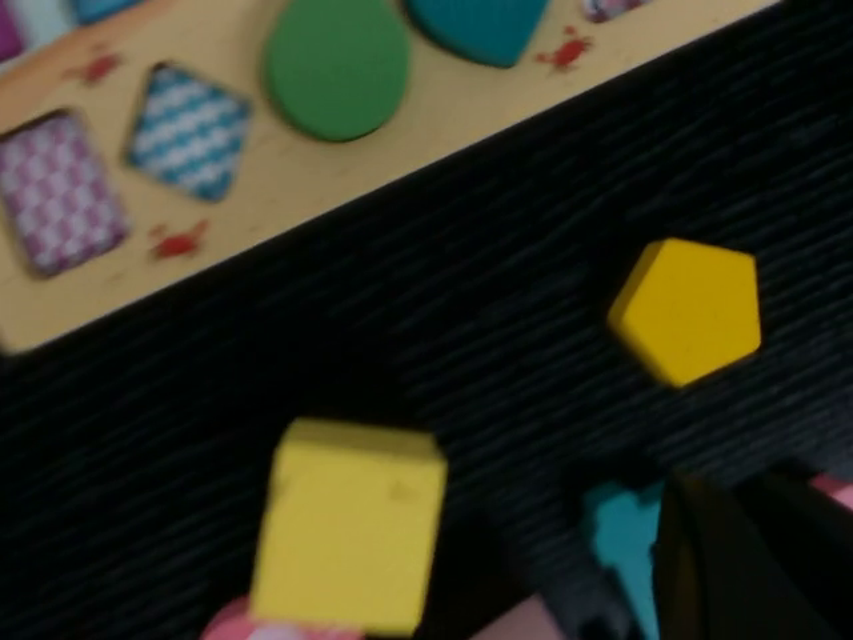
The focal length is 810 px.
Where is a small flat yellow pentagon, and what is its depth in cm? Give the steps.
Position in the image: (685, 308)
Edges: (615, 299), (760, 331)
Span in pixels = √((760 − 615)² + (331 − 299)²) = 148 px
Physical span ≈ 3.6 cm
Depth = focal length × physical span ÷ span in pixels = 810 × 3.6 ÷ 148 = 19.7 cm
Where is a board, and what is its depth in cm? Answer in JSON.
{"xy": [332, 186], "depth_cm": 22.5}
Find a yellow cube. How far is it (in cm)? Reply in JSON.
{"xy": [348, 526], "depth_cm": 18.7}
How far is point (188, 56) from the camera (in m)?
0.221
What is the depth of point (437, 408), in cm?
22.4
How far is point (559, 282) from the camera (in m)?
0.229
